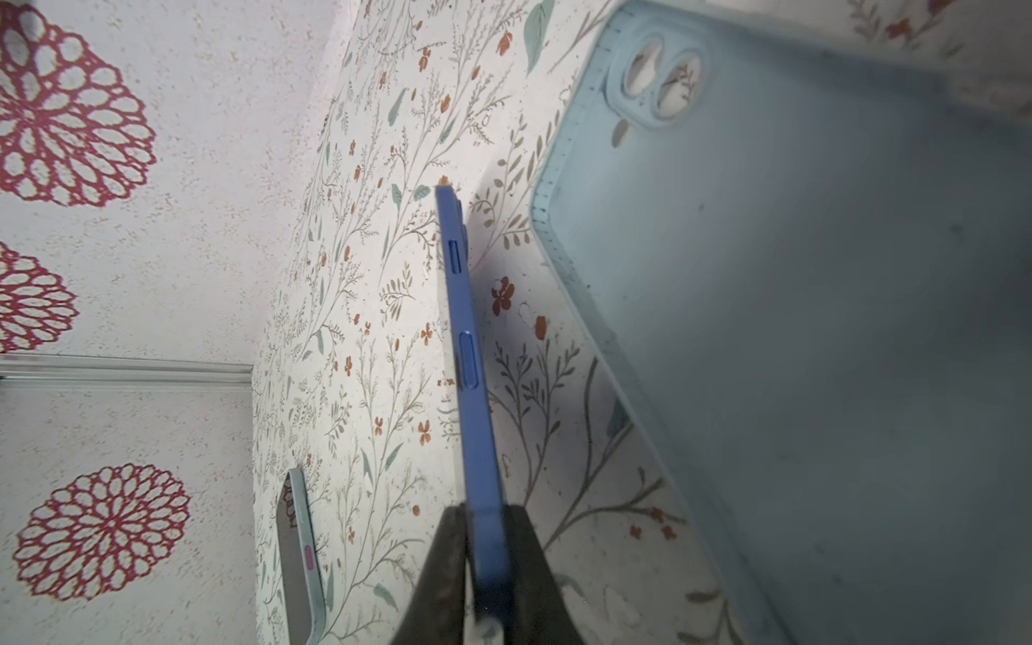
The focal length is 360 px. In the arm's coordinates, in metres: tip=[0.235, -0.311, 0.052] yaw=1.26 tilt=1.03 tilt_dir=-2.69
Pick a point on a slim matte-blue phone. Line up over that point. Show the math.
Slim matte-blue phone: at (466, 345)
Spot straight below the gripper: (590, 494)
Offset right in the picture ≈ 0.000 m
Offset up in the picture ≈ 0.044 m
Picture right, in the arm's axes = (cos(yaw), sin(yaw)) = (cos(1.26), sin(1.26)) = (0.306, 0.952)
Picture up, in the arm's axes = (-sin(yaw), cos(yaw)) = (-0.952, 0.306)
Move = offset right × picture right + offset up × picture up = 0.000 × (0.306, 0.952) + 0.044 × (-0.952, 0.306) = (-0.042, 0.013) m
Target = tip + move = (0.235, -0.311) + (-0.042, 0.013) = (0.193, -0.298) m
Length of the move = √((-0.042)² + 0.013²) = 0.044 m
Lined up to begin with (within 0.02 m)? 0.044 ≥ 0.02, so no
